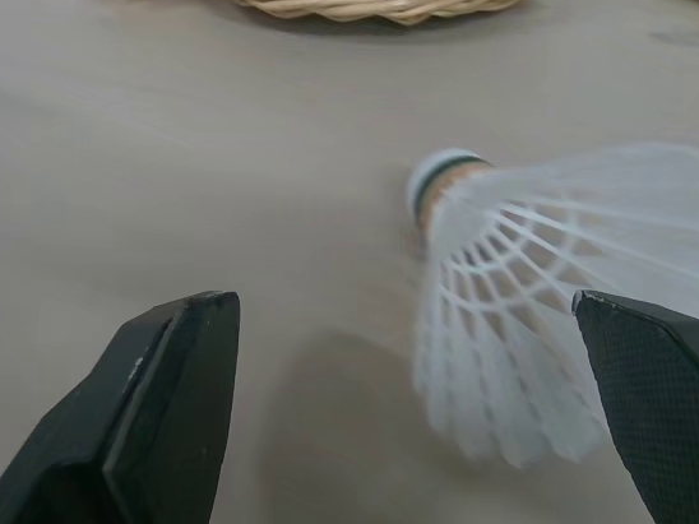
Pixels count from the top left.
Q1. I'd like the distance from the camera to pixel x=561, y=203.
[a] 31.7 centimeters [b] 15.0 centimeters
A1. b

Q2. Does pixel x=569, y=239 sit beyond the 20 centimeters mark from the camera?
[a] Yes [b] No
A2. b

Q3. What is the distance between the camera and pixel x=397, y=423?
[a] 5.5 centimeters [b] 10.9 centimeters
A3. b

Q4. So how far away from us is pixel x=624, y=431 in this picture?
[a] 8.2 centimeters [b] 17.3 centimeters
A4. a

Q5. At what distance from the camera does pixel x=143, y=325 appear?
[a] 7.5 centimeters [b] 12.1 centimeters
A5. a

Q6. what is distance of pixel x=242, y=18 to the camera
[a] 30.1 centimeters [b] 46.3 centimeters [c] 19.6 centimeters [d] 12.8 centimeters
A6. a

Q7. From this vantage point, how far off is pixel x=157, y=413?
[a] 16.8 centimeters [b] 10.1 centimeters [c] 6.1 centimeters [d] 3.7 centimeters
A7. c

